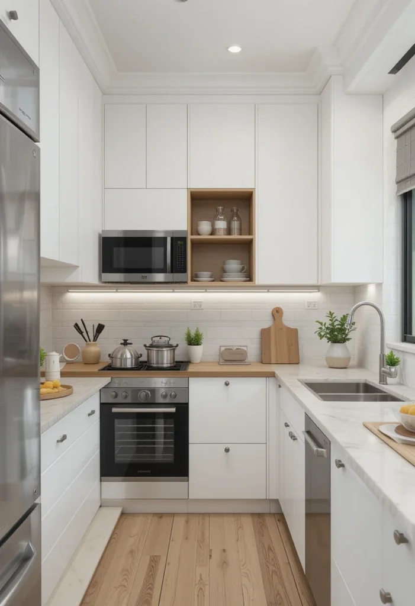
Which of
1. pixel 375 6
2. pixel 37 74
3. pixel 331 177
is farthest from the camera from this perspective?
pixel 331 177

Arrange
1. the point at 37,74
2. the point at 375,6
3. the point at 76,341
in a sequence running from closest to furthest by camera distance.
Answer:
the point at 37,74 < the point at 375,6 < the point at 76,341

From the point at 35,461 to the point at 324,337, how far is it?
7.70ft

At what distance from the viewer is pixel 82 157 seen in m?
2.85

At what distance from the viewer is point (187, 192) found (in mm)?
3318

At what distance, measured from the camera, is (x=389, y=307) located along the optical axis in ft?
9.65

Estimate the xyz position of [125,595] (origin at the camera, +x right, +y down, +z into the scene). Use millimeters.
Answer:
(-388, 1392, 2230)

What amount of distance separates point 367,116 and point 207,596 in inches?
114

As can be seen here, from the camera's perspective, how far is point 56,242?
2.36 meters

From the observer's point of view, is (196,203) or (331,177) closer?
(331,177)

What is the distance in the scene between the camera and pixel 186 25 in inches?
105

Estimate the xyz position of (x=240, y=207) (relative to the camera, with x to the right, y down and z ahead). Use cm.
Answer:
(25, -75, 367)

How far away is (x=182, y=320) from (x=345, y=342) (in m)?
1.23

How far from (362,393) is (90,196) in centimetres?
207

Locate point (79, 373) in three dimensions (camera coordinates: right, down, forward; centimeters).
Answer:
(-85, 46, 309)

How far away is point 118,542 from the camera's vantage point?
2.70 m

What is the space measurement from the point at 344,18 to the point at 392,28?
501 millimetres

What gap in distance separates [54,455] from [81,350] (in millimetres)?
1566

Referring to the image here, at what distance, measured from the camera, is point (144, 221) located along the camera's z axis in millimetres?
3326

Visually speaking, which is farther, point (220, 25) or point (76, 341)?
point (76, 341)

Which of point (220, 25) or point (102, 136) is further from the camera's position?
point (102, 136)

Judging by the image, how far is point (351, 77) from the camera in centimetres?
284

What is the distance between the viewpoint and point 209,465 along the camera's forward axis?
3111mm
